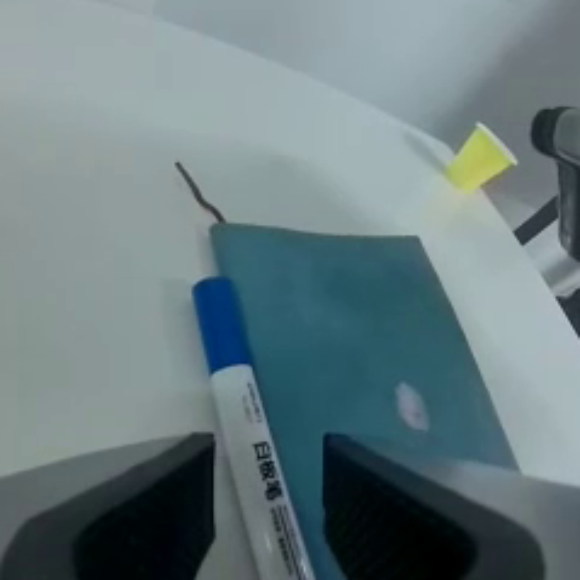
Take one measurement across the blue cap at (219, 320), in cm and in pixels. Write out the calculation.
Physical size ≈ 3.8 cm
Edges: (210, 277), (229, 365)
Size in pixels = sqrt((229 - 210)^2 + (365 - 277)^2) = 90 px
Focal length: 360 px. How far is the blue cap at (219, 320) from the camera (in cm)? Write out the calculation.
Depth = focal length * physical size / size in pixels = 360 * 3.8 / 90 = 15.2 cm
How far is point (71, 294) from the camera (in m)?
0.13
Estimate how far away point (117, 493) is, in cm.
7.0
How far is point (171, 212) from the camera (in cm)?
17.6
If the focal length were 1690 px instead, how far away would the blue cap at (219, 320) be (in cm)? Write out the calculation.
Depth = focal length * physical size / size in pixels = 1690 * 3.8 / 90 = 71.4 cm
